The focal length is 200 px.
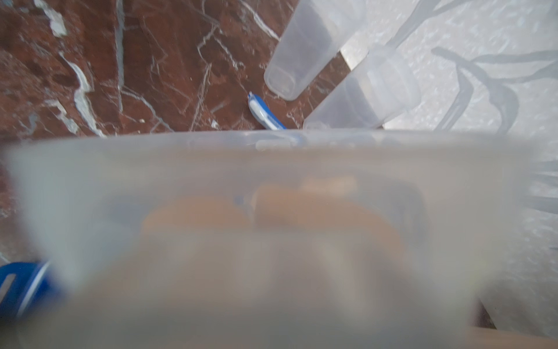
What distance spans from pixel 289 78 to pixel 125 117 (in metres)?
0.212

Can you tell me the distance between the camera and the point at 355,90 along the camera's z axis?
0.743ft

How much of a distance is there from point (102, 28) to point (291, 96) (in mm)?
250

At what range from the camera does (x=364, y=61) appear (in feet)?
0.707

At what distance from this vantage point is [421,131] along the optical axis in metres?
0.429

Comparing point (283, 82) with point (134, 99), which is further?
point (283, 82)

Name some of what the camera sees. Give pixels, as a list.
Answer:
- cup [272,187]

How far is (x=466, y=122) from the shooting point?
370 millimetres

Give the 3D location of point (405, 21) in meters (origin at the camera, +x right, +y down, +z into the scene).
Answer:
(0.259, -0.282, 0.382)

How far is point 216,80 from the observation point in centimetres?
27.7

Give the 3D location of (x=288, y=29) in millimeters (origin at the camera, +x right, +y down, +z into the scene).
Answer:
(20, -172, 248)

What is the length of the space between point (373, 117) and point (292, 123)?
12.5cm

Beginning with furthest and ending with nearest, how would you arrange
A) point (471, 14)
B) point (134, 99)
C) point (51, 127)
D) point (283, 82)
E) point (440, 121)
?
point (440, 121) > point (471, 14) > point (283, 82) > point (134, 99) > point (51, 127)

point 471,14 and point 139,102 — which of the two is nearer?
point 139,102

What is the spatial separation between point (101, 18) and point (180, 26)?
89mm

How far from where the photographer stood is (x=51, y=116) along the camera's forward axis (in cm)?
18.3

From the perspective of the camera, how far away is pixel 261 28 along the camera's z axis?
0.355m

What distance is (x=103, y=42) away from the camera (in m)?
0.223
